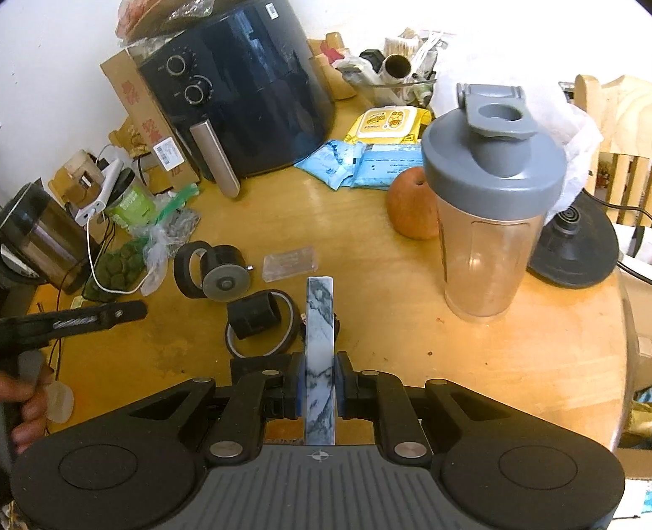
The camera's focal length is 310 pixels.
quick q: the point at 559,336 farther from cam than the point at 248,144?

no

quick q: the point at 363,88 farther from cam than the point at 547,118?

yes

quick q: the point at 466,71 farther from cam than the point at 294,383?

yes

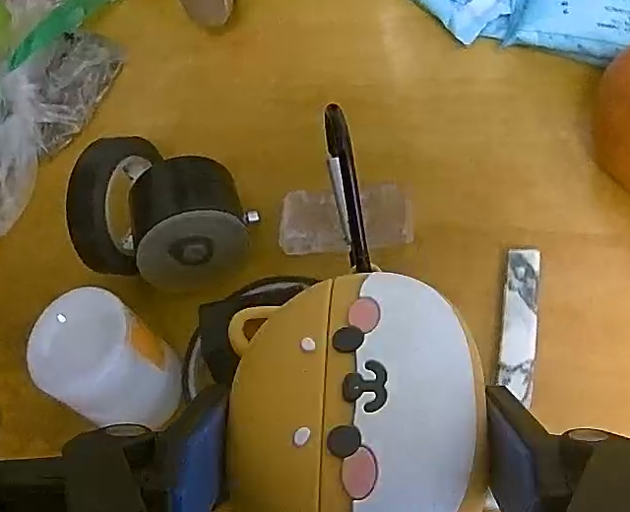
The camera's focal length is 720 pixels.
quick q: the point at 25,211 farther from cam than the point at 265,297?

yes

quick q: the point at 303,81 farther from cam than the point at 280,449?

yes

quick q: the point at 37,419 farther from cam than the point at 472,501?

yes

